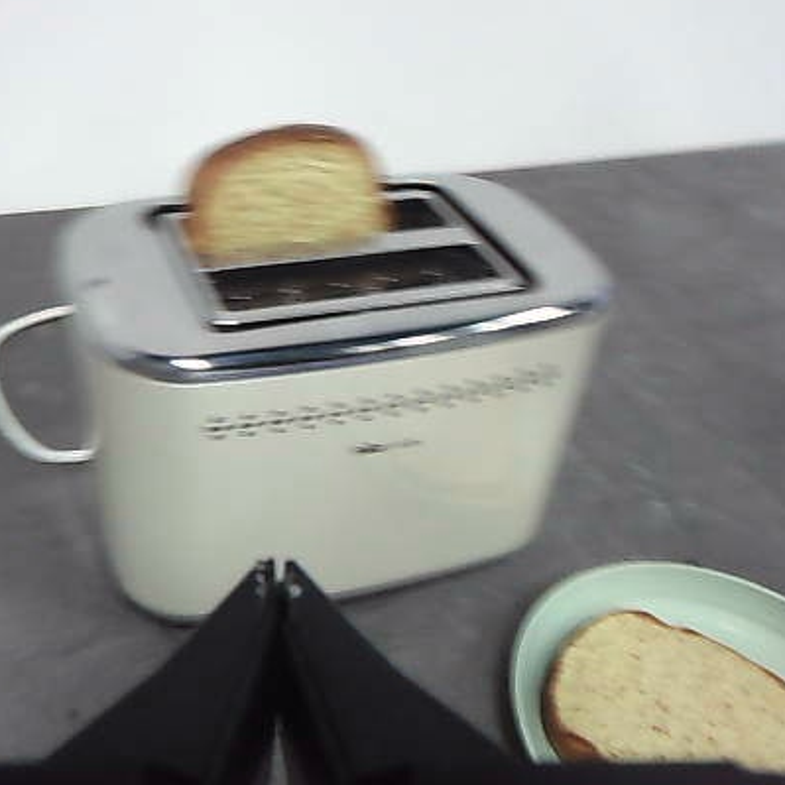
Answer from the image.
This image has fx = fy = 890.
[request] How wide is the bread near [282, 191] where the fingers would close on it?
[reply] Close to 5.9 centimetres.
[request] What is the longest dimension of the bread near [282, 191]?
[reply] That's around 9.4 centimetres.
